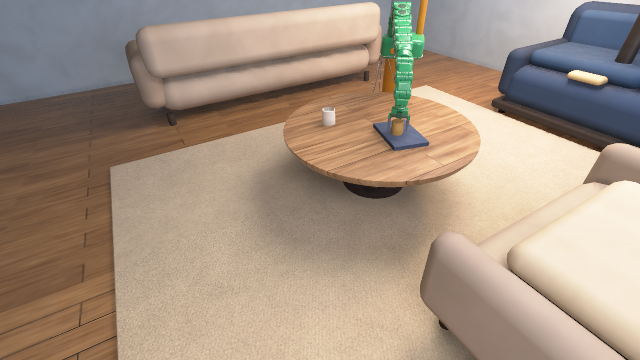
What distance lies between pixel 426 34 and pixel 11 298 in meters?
5.80

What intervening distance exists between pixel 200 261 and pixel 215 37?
209.0 centimetres

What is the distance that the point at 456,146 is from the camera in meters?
1.80

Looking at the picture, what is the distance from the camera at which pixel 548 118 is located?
280.3 cm

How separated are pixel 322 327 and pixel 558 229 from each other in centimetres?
102.1

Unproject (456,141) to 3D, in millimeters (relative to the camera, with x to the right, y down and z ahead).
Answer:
(812, -229, 1851)

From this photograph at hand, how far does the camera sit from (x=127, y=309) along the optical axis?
1495 mm

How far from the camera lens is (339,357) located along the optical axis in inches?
51.01

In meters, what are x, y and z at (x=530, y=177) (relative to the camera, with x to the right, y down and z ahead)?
(1.540, -0.018, 2.278)

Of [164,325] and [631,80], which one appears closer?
[164,325]

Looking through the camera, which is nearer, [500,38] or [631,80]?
[631,80]

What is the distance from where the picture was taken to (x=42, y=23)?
3.55m

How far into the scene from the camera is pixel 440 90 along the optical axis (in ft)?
12.42

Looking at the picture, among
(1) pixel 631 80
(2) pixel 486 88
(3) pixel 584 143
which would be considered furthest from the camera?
(2) pixel 486 88

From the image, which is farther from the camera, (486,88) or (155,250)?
(486,88)

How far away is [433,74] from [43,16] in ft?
15.65

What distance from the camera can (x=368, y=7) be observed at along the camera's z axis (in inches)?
137.02

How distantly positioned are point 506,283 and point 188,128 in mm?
2991

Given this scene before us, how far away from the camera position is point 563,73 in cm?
273.5

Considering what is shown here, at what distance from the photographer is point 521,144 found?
266.2 cm

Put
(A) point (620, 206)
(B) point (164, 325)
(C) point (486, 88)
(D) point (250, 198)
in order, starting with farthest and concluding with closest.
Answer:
(C) point (486, 88), (D) point (250, 198), (B) point (164, 325), (A) point (620, 206)

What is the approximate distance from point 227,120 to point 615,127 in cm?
336.3

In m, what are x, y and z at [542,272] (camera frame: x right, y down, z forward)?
(0.726, 0.302, 1.016)
